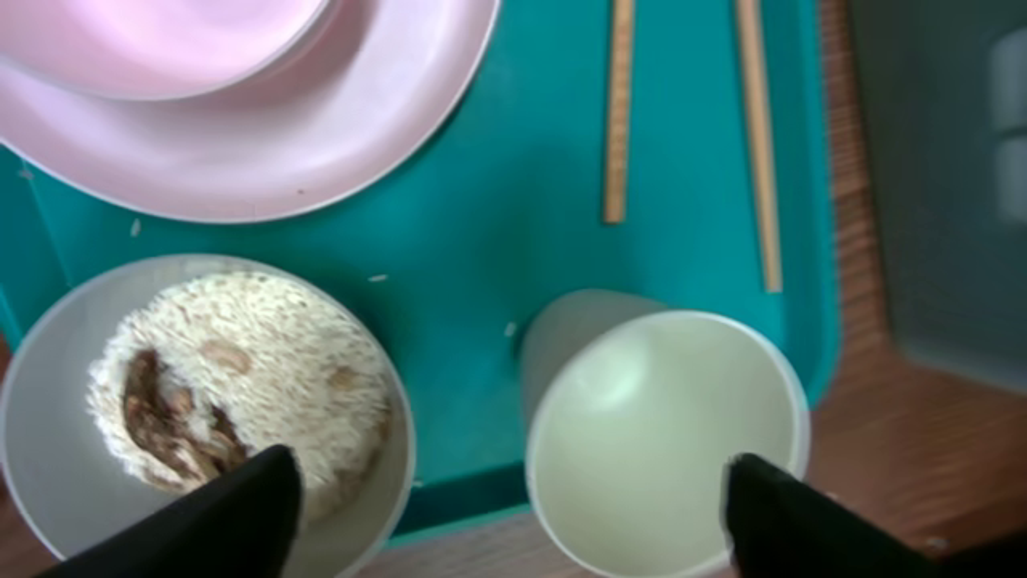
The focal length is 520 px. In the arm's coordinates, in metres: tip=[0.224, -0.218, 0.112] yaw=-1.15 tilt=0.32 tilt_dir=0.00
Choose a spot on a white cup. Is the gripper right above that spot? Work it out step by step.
White cup: pixel (626, 498)
Where the gripper would land: (473, 328)
Error right in the picture: about 0.047 m
Error up in the picture: about -0.044 m
Picture right, in the arm's axes = (cos(yaw), sin(yaw)) = (cos(-1.15), sin(-1.15)) = (0.408, -0.913)
Picture up, in the arm's axes = (-sin(yaw), cos(yaw)) = (0.913, 0.408)
Move = error right * picture right + error up * picture up = 0.047 * (0.408, -0.913) + (-0.044) * (0.913, 0.408) = (-0.021, -0.061) m
Goal = tip + move = (0.224, -0.218) + (-0.021, -0.061) = (0.203, -0.279) m
Distance to move = sqrt((-0.021)^2 + (-0.061)^2) = 0.065 m
Lined up (within 0.02 m)? 0.065 >= 0.02, so no
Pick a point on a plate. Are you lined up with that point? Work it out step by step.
Plate: pixel (251, 153)
Where the gripper would land: (473, 328)
Error right in the picture: about -0.076 m
Error up in the picture: about 0.066 m
Picture right, in the arm's axes = (cos(yaw), sin(yaw)) = (cos(-1.15), sin(-1.15)) = (0.408, -0.913)
Picture up, in the arm's axes = (-sin(yaw), cos(yaw)) = (0.913, 0.408)
Move = error right * picture right + error up * picture up = -0.076 * (0.408, -0.913) + 0.066 * (0.913, 0.408) = (0.029, 0.096) m
Goal = tip + move = (0.224, -0.218) + (0.029, 0.096) = (0.253, -0.122) m
Distance to move = sqrt(0.029^2 + 0.096^2) = 0.100 m
Lined up (within 0.02 m)? 0.100 >= 0.02, so no
